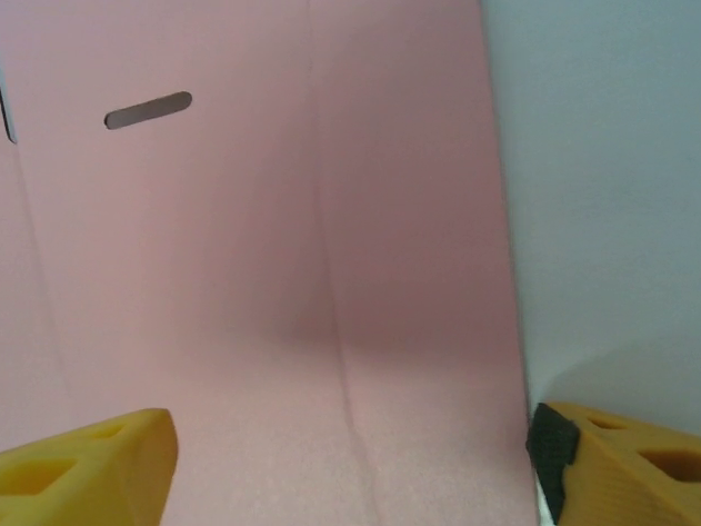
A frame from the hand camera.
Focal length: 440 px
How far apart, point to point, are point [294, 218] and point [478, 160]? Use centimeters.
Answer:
4.9
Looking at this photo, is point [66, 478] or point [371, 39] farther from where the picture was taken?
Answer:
point [371, 39]
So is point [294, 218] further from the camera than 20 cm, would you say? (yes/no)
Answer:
no
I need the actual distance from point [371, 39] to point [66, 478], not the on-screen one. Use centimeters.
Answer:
10.1
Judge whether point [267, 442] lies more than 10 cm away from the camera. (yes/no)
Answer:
yes
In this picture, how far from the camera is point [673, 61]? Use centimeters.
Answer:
7.3
